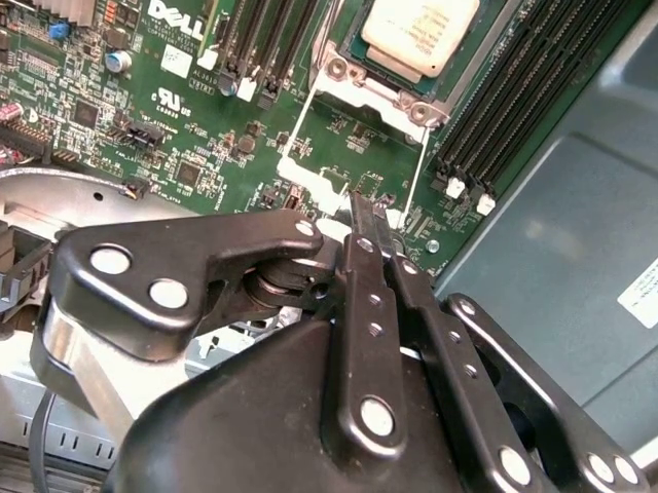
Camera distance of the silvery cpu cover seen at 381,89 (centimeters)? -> 19.4 cm
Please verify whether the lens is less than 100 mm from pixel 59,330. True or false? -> true
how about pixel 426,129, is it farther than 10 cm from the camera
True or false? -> true
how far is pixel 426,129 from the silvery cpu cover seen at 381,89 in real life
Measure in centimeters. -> 2.9 cm
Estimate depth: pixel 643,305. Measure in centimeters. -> 13.1 cm
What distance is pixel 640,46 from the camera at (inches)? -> 7.3 in
